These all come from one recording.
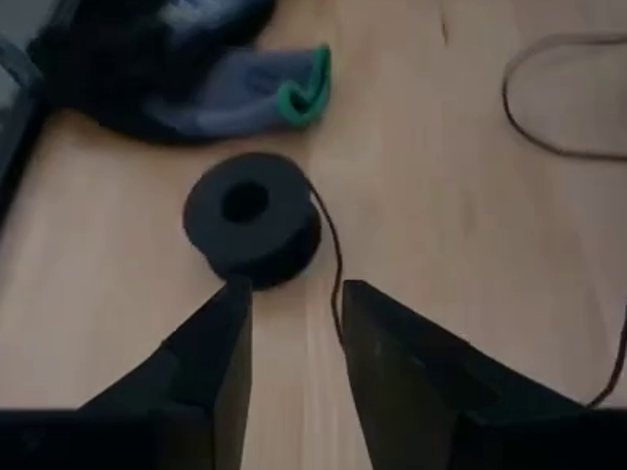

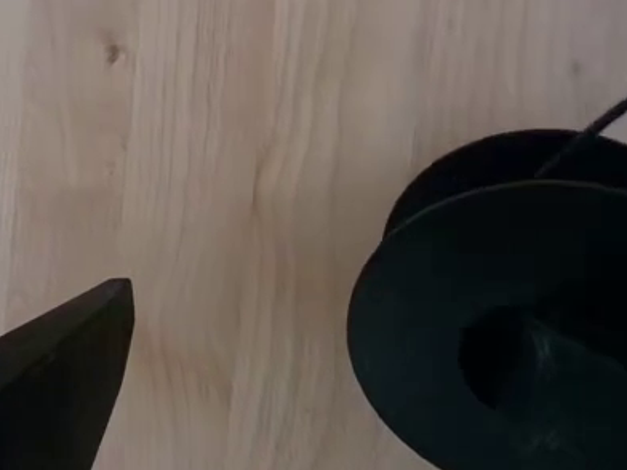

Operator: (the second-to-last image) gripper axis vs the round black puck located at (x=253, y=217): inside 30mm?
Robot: No
